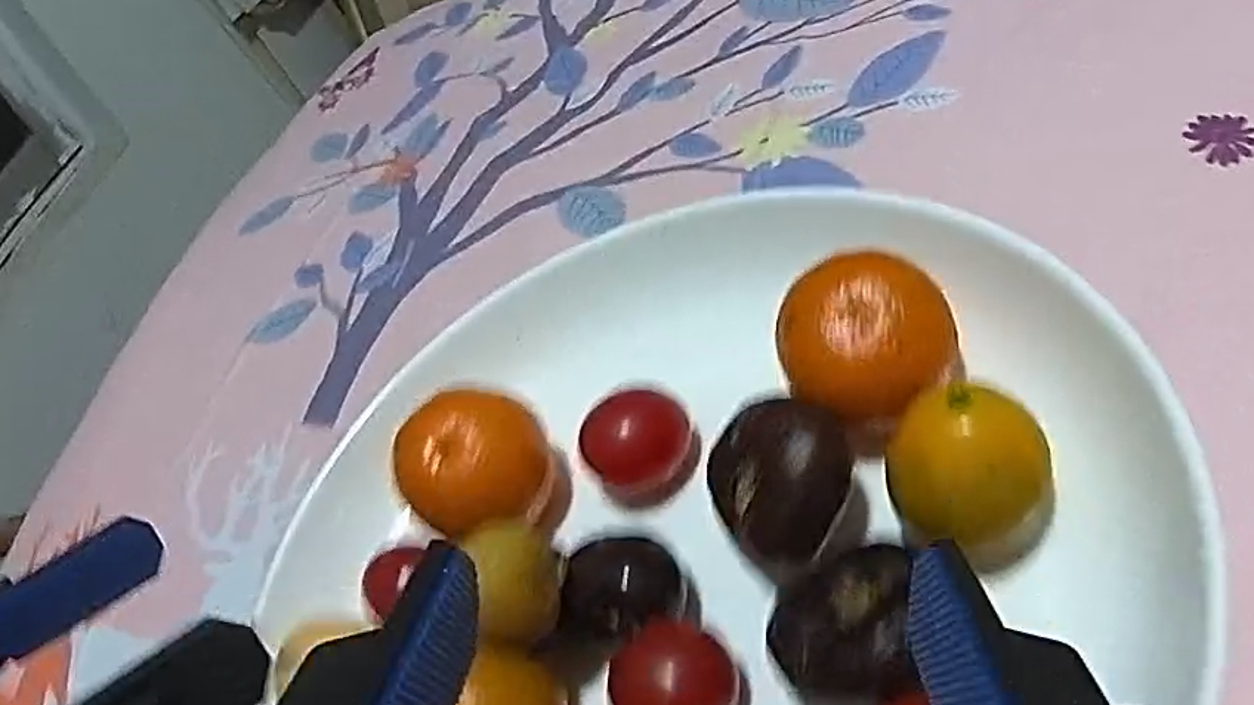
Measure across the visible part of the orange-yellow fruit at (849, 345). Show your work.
True size: about 4.3 cm
Opposite edges: (792, 389), (934, 282)
Size in pixels = sqrt((934 - 792)^2 + (389 - 282)^2) = 178 px
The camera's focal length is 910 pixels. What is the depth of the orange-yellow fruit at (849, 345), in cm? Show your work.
Distance = focal length * true size / size in pixels = 910 * 4.3 / 178 = 22.0 cm
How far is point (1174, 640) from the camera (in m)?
0.15
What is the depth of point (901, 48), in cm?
36.6
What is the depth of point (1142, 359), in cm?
18.3
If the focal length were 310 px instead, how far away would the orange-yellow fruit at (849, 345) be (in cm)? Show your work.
Distance = focal length * true size / size in pixels = 310 * 4.3 / 178 = 7.5 cm
